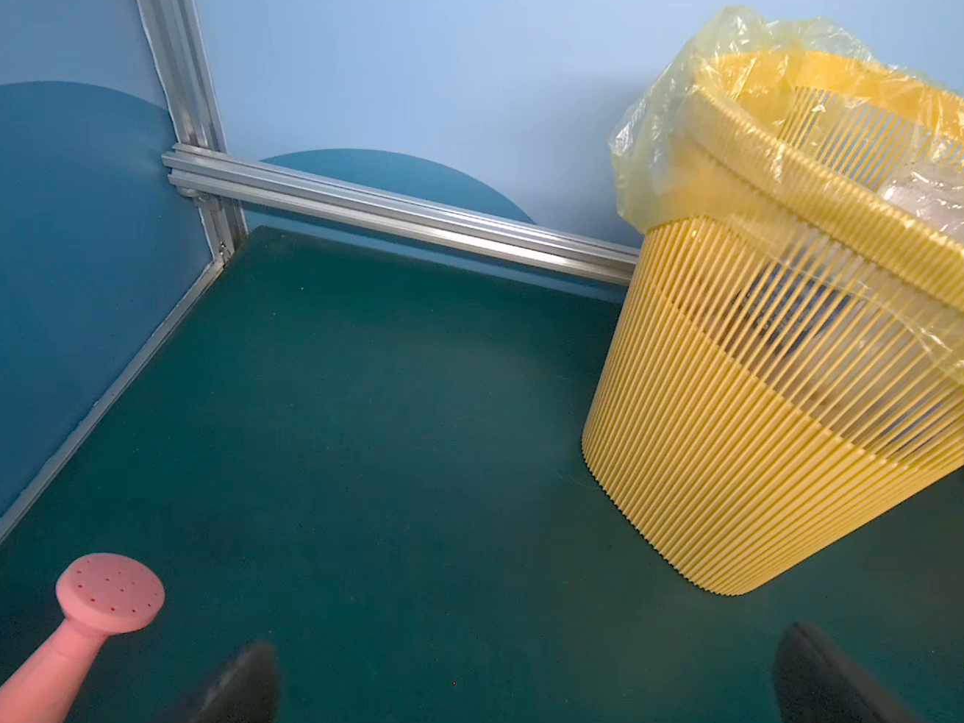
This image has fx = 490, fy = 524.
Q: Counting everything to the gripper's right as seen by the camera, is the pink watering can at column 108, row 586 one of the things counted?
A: no
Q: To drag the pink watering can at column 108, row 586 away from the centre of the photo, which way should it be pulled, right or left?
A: left
